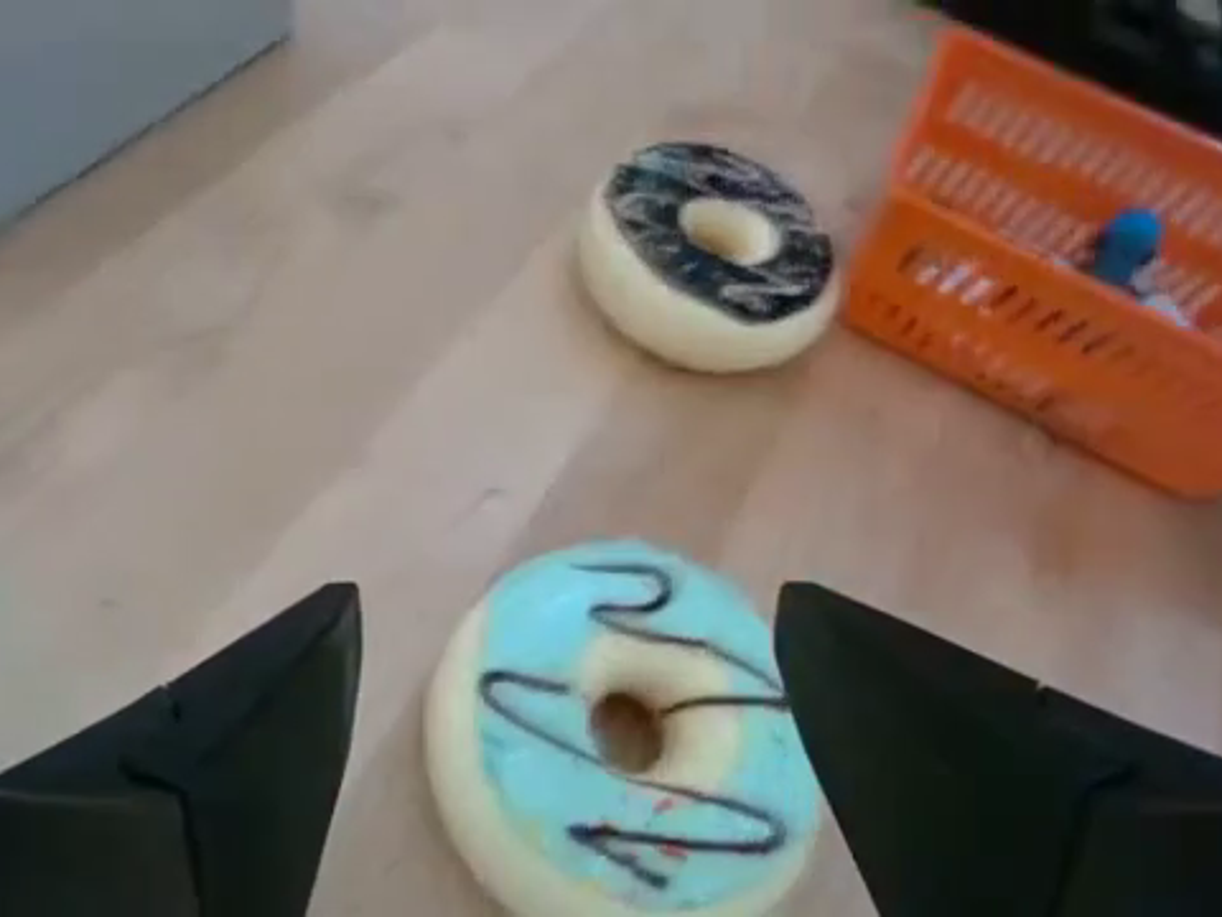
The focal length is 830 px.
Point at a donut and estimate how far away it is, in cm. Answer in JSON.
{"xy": [706, 250], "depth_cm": 24.0}
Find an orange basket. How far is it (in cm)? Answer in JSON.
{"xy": [1034, 154], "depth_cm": 29.4}
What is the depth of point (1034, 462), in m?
0.259
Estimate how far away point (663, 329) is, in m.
0.241
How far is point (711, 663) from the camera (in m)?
0.175
